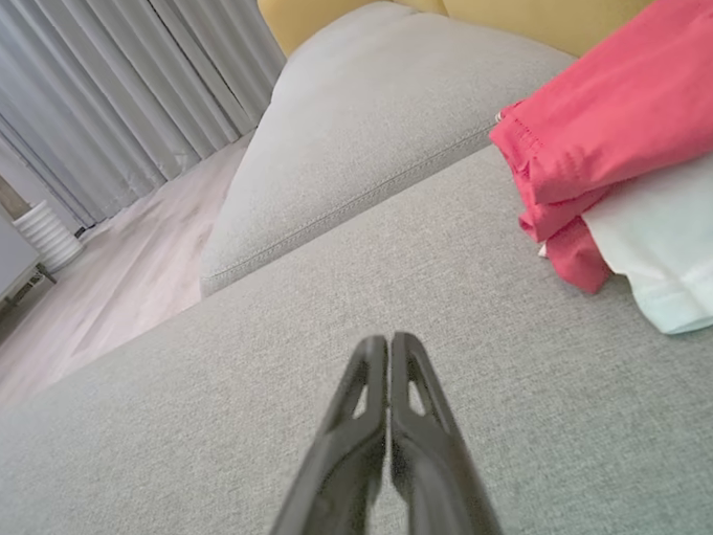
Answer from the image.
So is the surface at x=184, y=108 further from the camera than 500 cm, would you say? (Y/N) N.
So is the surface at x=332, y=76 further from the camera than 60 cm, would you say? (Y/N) Y.
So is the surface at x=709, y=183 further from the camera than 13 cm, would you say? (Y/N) Y.
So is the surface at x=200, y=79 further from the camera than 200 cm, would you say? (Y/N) Y.
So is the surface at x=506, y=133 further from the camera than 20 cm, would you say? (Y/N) Y.
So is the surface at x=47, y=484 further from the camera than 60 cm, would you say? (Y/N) N.
